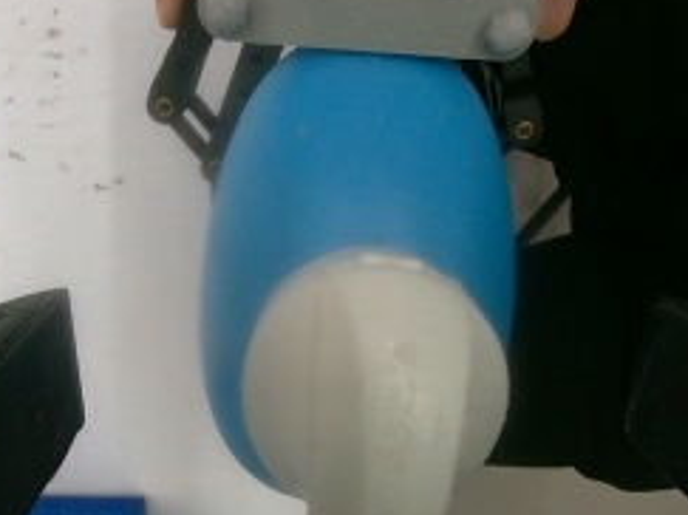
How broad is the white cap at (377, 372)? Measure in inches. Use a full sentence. The white cap at (377, 372) measures 1.6 inches across.
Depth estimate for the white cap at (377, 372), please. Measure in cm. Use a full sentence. The distance between the lens and the white cap at (377, 372) is 8.4 centimetres.
